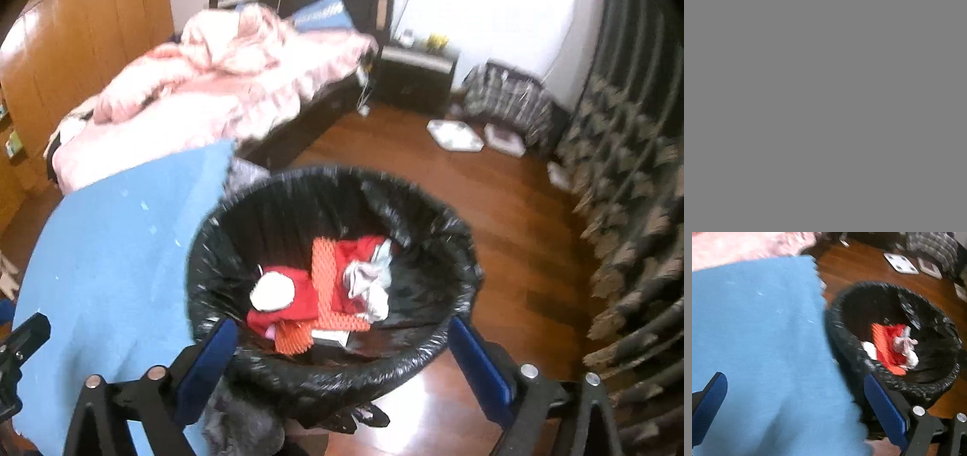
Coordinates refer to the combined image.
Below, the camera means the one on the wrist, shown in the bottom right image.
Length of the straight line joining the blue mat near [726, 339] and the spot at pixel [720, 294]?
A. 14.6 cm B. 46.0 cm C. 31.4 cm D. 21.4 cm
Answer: A. 14.6 cm
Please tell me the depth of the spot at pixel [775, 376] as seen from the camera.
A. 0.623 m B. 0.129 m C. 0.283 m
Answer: C. 0.283 m
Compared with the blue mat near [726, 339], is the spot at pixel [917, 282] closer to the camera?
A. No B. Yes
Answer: A. No
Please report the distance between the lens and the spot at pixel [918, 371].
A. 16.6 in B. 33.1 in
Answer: A. 16.6 in
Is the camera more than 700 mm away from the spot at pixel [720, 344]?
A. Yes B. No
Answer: B. No
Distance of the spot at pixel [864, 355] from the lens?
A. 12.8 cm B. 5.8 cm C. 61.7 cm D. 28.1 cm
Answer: D. 28.1 cm
